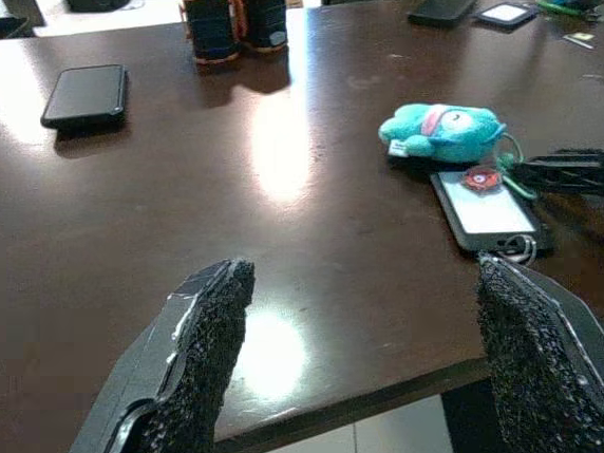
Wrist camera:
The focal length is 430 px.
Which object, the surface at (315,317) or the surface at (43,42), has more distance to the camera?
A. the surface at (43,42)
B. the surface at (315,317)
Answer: A
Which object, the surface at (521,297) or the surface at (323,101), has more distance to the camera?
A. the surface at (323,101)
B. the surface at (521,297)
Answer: A
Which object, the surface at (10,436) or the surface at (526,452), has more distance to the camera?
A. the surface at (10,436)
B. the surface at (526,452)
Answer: A
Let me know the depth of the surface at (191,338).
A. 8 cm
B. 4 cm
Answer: A
